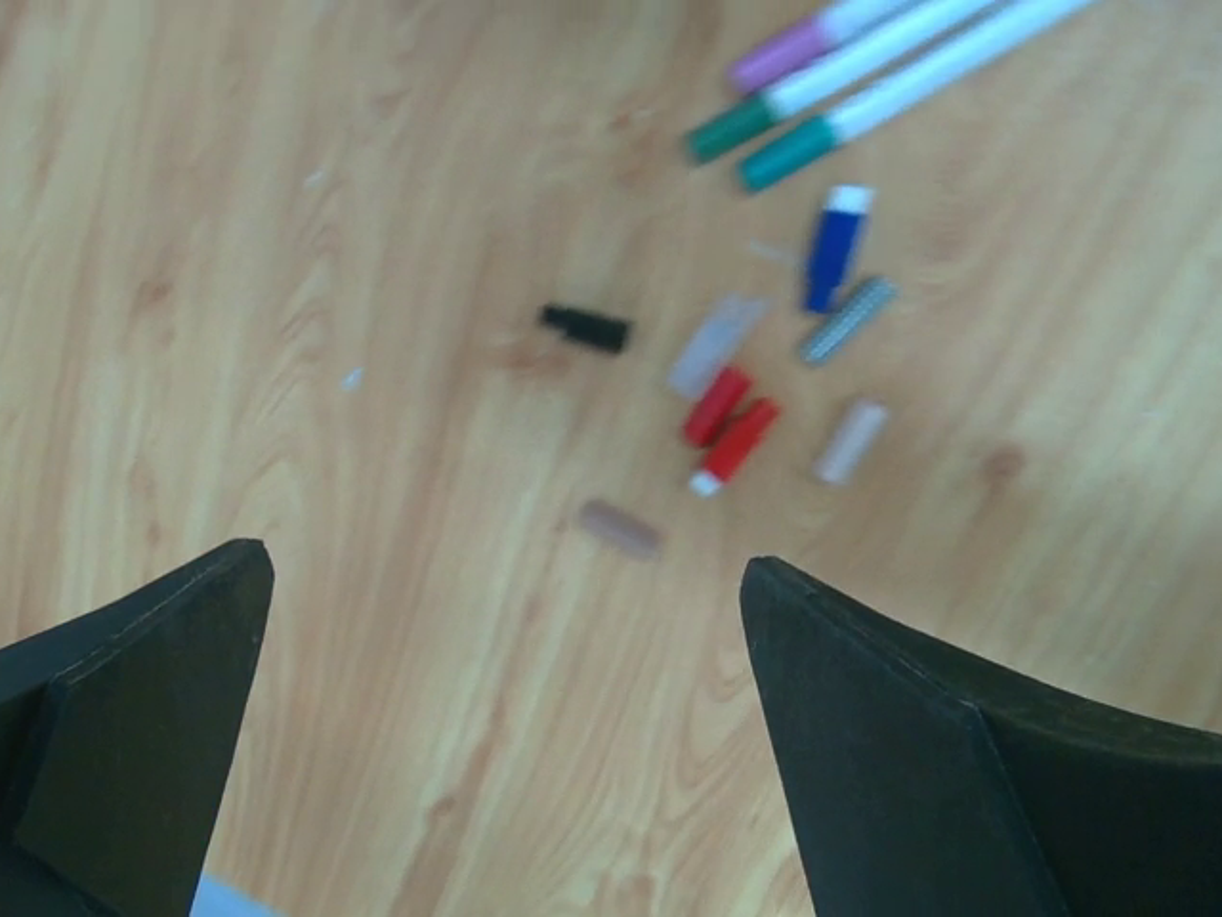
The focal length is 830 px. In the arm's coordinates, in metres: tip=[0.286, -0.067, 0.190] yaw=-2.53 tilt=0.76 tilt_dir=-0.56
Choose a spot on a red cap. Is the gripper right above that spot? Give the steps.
Red cap: pixel (701, 428)
Spot straight below the gripper: (668, 436)
Offset right in the picture ~ 0.013 m
Offset up in the picture ~ 0.004 m
Picture right, in the arm's axes = (cos(yaw), sin(yaw)) = (cos(-2.53), sin(-2.53)) = (-0.819, -0.574)
Picture up, in the arm's axes = (-sin(yaw), cos(yaw)) = (0.574, -0.819)
Move = offset right * picture right + offset up * picture up = 0.013 * (-0.819, -0.574) + 0.004 * (0.574, -0.819) = (-0.008, -0.011) m
New position = tip + move = (0.286, -0.067) + (-0.008, -0.011) = (0.278, -0.078) m
Distance to move = sqrt((-0.008)**2 + (-0.011)**2) = 0.014 m
Lined up (within 0.02 m)? 0.014 < 0.02, so yes
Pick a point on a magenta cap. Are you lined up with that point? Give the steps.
Magenta cap: pixel (797, 46)
Spot straight below the gripper: (668, 436)
Offset right in the picture ~ 0.037 m
Offset up in the picture ~ 0.131 m
Picture right, in the arm's axes = (cos(yaw), sin(yaw)) = (cos(-2.53), sin(-2.53)) = (-0.819, -0.574)
Picture up, in the arm's axes = (-sin(yaw), cos(yaw)) = (0.574, -0.819)
Move = offset right * picture right + offset up * picture up = 0.037 * (-0.819, -0.574) + 0.131 * (0.574, -0.819) = (0.045, -0.129) m
New position = tip + move = (0.286, -0.067) + (0.045, -0.129) = (0.331, -0.196) m
Distance to move = sqrt(0.045**2 + (-0.129)**2) = 0.137 m
Lined up (within 0.02 m)? 0.137 >= 0.02, so no
